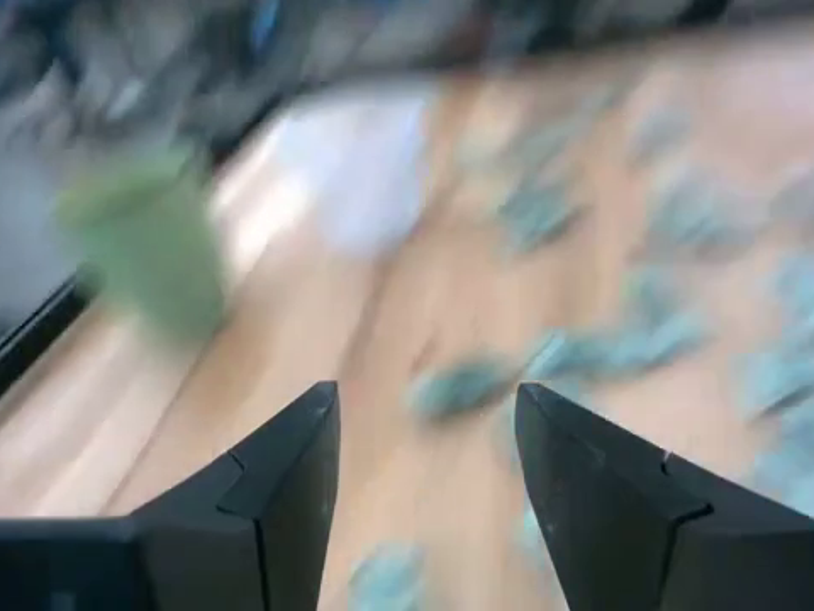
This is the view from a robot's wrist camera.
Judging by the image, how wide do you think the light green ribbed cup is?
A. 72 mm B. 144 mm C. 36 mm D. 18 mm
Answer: A
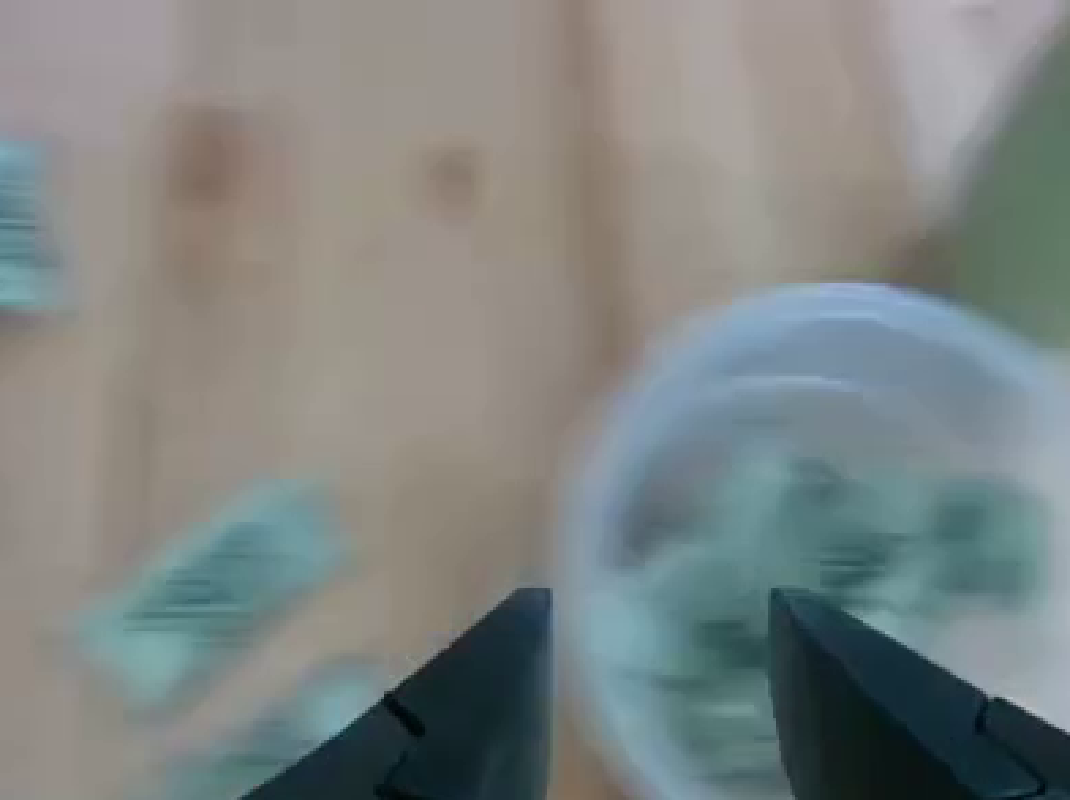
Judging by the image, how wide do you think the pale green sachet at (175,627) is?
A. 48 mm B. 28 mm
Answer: B
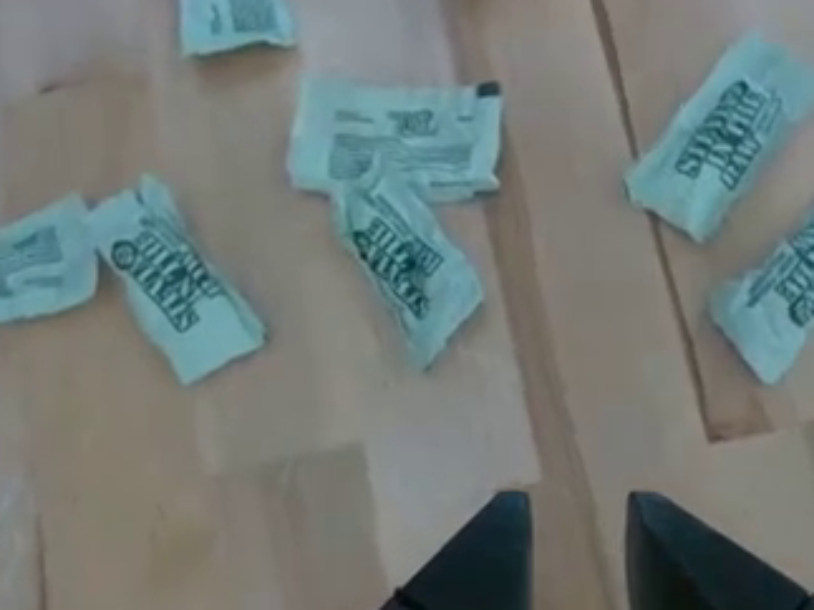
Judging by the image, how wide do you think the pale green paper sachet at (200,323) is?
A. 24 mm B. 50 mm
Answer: A
